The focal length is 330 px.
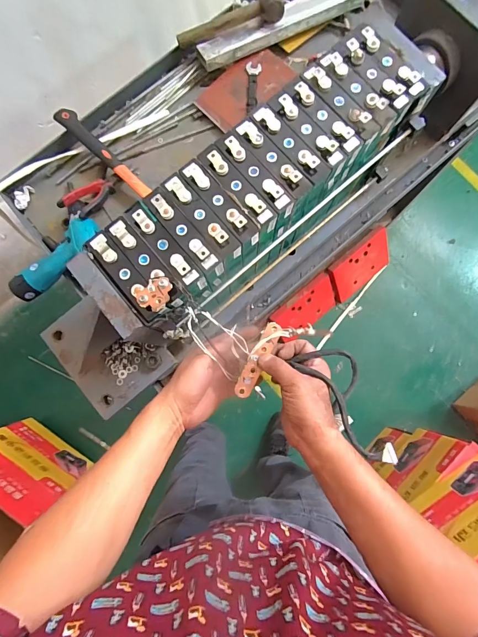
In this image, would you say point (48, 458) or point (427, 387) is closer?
point (48, 458)

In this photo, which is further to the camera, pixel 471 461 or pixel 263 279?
pixel 471 461

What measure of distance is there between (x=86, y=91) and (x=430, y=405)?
5.659ft

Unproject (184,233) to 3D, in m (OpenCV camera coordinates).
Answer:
(-0.071, -0.110, 0.437)

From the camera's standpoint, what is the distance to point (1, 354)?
1.43 meters

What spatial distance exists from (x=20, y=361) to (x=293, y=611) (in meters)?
1.53

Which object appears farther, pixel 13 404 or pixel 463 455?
pixel 13 404

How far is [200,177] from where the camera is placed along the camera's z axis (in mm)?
439

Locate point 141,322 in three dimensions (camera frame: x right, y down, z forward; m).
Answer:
(-0.123, 0.005, 0.420)

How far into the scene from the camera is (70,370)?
1.955 ft

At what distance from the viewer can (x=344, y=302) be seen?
1.38 meters

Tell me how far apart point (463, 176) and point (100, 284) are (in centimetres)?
161.2

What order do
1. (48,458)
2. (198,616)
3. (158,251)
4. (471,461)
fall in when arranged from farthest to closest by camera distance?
1. (48,458)
2. (471,461)
3. (158,251)
4. (198,616)

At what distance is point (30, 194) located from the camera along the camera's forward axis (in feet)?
2.53

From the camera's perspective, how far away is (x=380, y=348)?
4.594ft

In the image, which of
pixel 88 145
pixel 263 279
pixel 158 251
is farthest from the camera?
pixel 88 145

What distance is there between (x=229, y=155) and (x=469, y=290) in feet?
4.51

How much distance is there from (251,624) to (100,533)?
0.16 m

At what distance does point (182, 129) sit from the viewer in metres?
0.79

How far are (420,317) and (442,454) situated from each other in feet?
2.10

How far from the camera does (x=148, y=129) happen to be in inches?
30.98

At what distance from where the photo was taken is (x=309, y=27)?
2.540ft

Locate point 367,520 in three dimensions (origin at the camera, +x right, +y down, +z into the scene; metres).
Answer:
(0.132, 0.207, 0.344)
